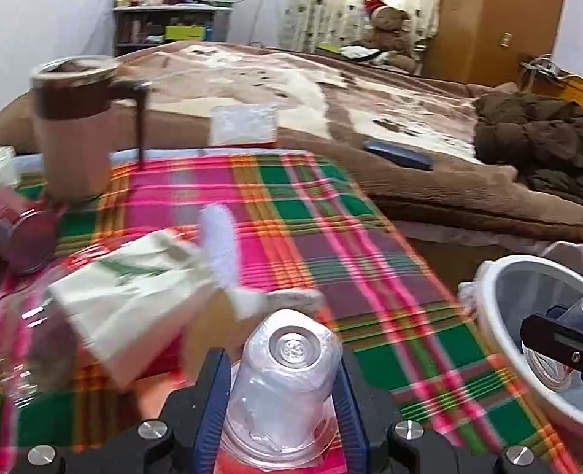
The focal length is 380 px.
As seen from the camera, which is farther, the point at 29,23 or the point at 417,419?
the point at 29,23

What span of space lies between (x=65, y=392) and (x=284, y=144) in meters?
0.554

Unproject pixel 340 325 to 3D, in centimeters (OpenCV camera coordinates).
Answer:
(3.5, 6.1, 25.8)

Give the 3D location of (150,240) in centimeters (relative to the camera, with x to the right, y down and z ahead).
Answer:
(-8.0, 0.1, 20.4)

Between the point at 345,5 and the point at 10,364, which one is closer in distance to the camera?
the point at 10,364

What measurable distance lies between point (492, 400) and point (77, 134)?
15.69 inches

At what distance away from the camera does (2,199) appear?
0.238 m

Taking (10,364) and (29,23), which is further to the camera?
(29,23)

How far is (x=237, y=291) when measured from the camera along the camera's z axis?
0.522 ft

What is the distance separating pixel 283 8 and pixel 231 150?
7.890 ft

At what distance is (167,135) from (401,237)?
44.1 centimetres

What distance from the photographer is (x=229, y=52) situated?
154.2 centimetres

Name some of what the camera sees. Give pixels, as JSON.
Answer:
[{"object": "crumpled clear plastic cup", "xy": [280, 390]}]

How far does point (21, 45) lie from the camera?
48.15 inches

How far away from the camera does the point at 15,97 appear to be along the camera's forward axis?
1287 mm

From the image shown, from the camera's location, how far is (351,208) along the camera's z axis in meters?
0.397

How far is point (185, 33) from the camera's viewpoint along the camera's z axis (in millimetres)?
2111

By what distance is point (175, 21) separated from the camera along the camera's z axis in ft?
7.031
